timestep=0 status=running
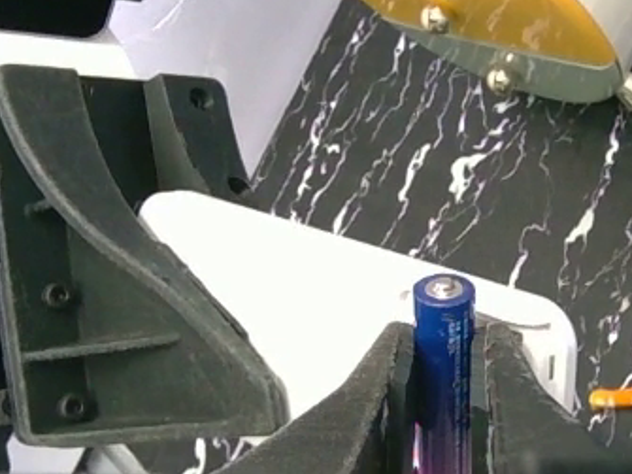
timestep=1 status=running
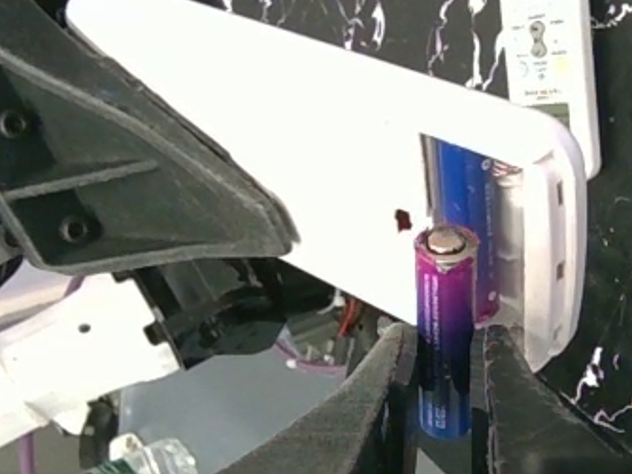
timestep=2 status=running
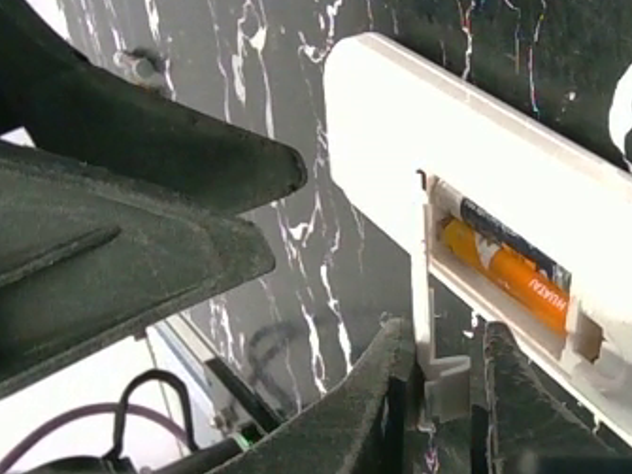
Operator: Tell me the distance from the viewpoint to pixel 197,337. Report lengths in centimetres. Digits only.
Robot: 57.2
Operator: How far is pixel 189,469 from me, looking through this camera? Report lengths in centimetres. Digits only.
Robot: 47.9
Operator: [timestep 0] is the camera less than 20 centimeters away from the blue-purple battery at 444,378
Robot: yes
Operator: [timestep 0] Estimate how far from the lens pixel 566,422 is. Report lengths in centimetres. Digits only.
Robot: 9.2
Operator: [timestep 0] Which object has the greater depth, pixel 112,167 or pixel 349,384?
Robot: pixel 112,167
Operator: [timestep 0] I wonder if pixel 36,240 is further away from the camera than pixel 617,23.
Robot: no
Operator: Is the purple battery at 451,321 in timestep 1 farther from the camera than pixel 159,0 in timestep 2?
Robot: no
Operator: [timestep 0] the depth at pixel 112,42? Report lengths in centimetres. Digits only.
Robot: 27.9
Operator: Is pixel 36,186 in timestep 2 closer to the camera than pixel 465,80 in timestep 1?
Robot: yes
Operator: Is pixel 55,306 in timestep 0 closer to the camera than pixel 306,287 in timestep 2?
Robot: yes
